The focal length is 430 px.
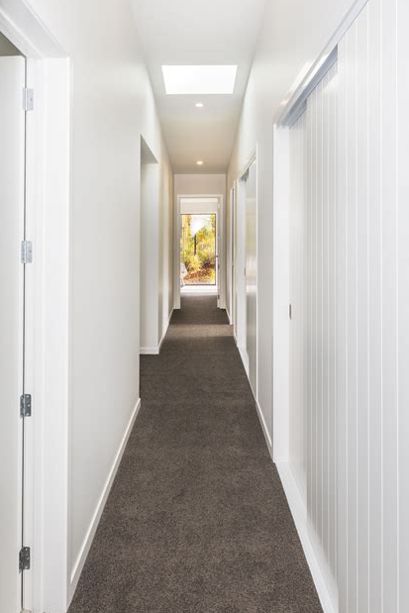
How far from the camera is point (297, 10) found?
74.3 inches

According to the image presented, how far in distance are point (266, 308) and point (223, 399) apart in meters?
1.21

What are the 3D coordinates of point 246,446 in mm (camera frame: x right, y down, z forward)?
(278, 930, 2876)

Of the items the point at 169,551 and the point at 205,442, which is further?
the point at 205,442

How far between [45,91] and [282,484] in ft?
7.30

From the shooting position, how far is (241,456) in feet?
9.00

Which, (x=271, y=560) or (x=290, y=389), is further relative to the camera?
(x=290, y=389)

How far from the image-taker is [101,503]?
2.15m

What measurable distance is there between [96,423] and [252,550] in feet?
2.94

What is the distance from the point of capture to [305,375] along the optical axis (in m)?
2.10

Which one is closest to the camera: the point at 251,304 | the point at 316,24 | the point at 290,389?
the point at 316,24

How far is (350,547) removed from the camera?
4.42 feet

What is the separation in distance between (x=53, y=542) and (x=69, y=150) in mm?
1421

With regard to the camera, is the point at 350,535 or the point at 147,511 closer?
the point at 350,535

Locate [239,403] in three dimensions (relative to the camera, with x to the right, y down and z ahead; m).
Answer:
(0.29, 0.82, 3.64)

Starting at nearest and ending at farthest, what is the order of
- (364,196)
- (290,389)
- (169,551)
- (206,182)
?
1. (364,196)
2. (169,551)
3. (290,389)
4. (206,182)

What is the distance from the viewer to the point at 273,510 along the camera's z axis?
2182 millimetres

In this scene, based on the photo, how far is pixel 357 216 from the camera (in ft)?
4.06

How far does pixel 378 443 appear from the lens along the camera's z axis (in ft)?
3.68

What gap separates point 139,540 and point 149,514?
19 cm

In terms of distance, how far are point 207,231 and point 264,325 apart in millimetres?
10480

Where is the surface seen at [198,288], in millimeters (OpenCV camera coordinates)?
(-183, -557, 13138)

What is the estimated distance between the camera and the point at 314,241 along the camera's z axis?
73.4 inches
